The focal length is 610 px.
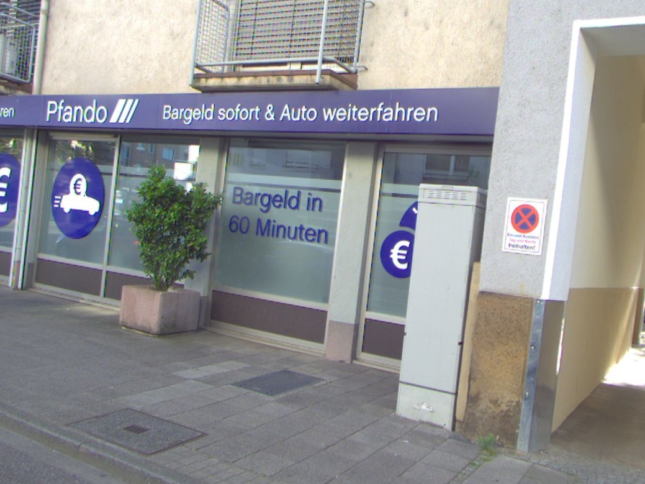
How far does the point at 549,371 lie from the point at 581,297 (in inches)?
56.2

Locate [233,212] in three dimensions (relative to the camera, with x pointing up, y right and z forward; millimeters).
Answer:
(365, -1173, 8246)

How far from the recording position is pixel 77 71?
9660 millimetres

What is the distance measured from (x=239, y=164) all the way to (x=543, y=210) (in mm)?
4808

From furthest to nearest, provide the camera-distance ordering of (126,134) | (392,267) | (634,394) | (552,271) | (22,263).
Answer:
(22,263)
(126,134)
(634,394)
(392,267)
(552,271)

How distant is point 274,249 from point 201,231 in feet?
3.18

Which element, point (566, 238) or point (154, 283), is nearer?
point (566, 238)

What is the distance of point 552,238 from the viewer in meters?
4.45

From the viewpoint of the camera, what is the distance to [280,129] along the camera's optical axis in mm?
6956

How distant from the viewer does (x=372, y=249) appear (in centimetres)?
689

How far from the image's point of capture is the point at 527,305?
14.6 feet

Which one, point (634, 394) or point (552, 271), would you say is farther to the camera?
point (634, 394)

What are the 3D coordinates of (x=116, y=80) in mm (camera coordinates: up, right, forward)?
(2242, -2967, 9172)

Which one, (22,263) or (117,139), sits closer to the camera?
(117,139)

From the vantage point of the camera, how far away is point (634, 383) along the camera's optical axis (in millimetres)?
8054

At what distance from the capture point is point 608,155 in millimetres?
6252

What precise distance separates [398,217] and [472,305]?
215cm

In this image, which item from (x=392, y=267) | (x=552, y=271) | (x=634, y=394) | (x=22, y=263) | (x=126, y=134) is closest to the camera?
(x=552, y=271)

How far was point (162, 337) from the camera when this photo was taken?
731 centimetres

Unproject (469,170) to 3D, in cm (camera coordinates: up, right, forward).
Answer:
(96, 206, 846)

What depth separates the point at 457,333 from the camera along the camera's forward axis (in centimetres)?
483

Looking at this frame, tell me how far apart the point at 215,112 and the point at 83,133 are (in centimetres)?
296

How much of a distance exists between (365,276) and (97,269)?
14.7ft
